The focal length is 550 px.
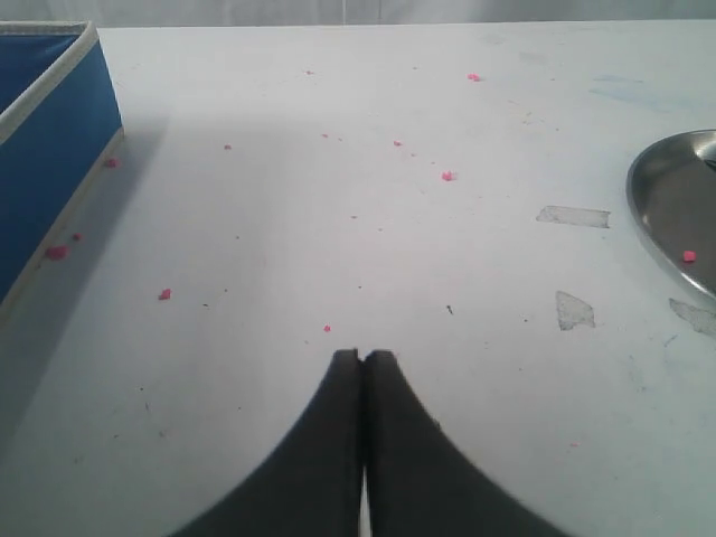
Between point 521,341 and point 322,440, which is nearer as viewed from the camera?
point 322,440

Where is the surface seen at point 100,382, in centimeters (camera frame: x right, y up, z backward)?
(-12.7, -6.9, -27.6)

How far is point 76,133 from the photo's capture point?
38.1 centimetres

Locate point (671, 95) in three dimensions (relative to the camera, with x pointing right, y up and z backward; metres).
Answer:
(0.319, 0.149, -0.563)

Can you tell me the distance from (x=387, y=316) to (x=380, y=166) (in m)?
0.160

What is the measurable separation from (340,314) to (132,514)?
140 millimetres

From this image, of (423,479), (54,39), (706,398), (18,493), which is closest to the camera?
(423,479)

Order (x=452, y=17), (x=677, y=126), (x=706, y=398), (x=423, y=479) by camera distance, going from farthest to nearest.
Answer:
1. (x=452, y=17)
2. (x=677, y=126)
3. (x=706, y=398)
4. (x=423, y=479)

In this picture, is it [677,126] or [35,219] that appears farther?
[677,126]

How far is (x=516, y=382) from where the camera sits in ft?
0.946

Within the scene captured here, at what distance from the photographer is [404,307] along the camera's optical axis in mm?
325

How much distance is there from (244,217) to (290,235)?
38 millimetres

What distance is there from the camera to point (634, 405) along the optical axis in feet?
0.924

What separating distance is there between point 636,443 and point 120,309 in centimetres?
27.7

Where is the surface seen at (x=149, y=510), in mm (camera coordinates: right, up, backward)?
(-86, -111, -230)

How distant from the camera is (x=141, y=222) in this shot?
373mm

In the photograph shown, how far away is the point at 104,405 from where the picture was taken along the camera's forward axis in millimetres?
266

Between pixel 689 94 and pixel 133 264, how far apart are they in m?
0.553

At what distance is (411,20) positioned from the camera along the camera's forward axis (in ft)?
2.461

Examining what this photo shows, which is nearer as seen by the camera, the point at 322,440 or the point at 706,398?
the point at 322,440

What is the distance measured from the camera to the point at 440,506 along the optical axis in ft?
0.212

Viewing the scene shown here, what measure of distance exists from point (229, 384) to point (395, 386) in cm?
19.9

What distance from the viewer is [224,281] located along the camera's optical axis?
0.333 metres
